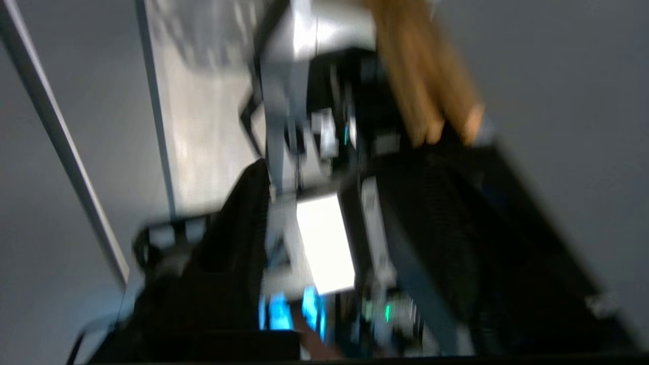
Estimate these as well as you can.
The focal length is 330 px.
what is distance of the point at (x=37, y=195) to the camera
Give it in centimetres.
Its depth is about 35.1 cm.
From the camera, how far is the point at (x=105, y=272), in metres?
I'd say 0.534 m.
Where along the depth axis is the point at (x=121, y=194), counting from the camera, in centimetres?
Around 60.3 cm.
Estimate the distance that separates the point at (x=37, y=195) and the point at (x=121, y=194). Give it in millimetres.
It comes to 260 mm.
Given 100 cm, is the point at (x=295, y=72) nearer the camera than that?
yes
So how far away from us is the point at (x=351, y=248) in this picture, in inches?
The camera is 15.9 in from the point at (x=351, y=248).
